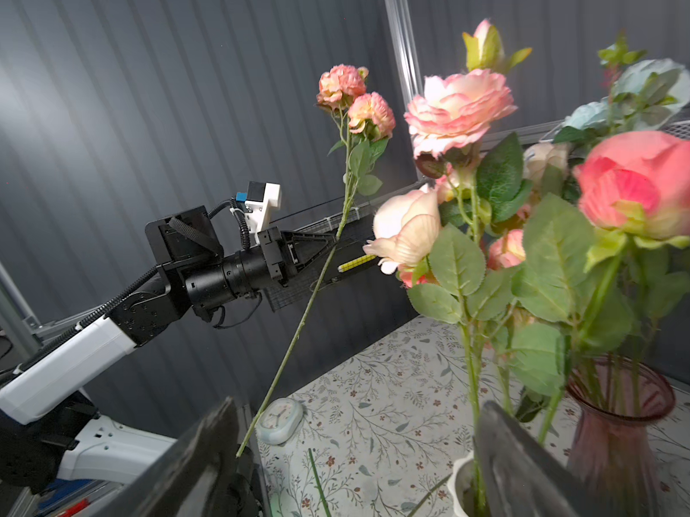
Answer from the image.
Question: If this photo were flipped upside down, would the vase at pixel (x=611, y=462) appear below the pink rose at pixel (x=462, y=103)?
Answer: No

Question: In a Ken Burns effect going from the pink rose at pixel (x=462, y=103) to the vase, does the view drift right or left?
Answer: Right

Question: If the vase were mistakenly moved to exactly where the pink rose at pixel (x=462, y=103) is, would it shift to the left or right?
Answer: Left

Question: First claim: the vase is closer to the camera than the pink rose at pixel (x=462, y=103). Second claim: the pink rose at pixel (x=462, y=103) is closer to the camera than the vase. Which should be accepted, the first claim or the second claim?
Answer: The second claim

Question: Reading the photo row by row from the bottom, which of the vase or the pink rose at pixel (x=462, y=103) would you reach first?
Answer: The vase

